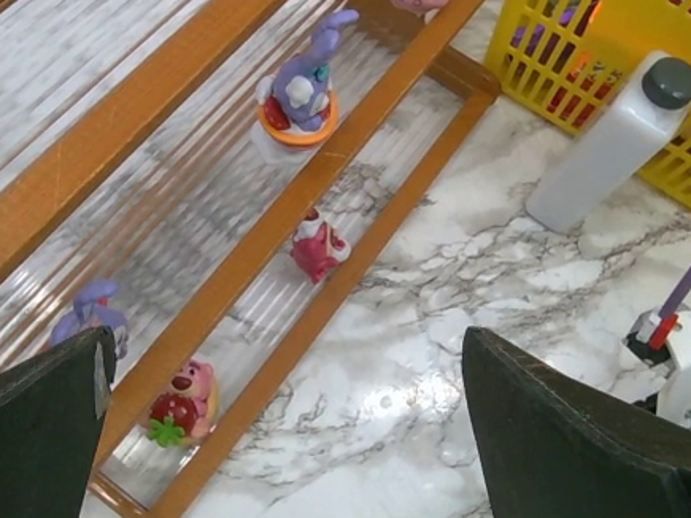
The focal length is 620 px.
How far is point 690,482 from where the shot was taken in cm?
6.3

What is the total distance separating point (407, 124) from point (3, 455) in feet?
1.79

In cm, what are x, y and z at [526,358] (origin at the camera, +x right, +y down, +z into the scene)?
(3.5, 1.9, 12.3)

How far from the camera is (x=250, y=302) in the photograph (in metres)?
0.52

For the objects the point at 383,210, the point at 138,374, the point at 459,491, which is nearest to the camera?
the point at 138,374

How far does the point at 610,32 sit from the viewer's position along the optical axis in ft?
1.63

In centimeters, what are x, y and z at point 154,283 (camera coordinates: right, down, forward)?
(-15.8, 2.0, 50.8)

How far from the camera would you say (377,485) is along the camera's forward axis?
47.7 cm

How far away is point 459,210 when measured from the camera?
579 mm

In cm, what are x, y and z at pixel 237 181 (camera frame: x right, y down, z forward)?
(-9.7, -6.9, 55.4)

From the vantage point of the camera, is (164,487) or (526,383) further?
(164,487)

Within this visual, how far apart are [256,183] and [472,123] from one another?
210 millimetres

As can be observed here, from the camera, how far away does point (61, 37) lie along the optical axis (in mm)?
254

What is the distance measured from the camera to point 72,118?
0.24 meters

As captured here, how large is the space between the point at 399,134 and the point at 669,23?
236 mm

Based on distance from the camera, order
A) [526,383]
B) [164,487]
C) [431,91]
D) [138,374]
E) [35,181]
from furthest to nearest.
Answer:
[431,91] > [164,487] > [138,374] > [35,181] > [526,383]

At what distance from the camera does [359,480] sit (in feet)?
1.56

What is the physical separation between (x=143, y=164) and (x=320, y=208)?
162 millimetres

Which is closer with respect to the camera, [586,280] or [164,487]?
[164,487]

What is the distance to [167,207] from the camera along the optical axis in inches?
20.97

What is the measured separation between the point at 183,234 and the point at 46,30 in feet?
0.94

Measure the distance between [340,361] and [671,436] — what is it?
1.415 feet

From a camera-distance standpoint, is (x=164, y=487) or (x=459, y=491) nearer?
(x=164, y=487)
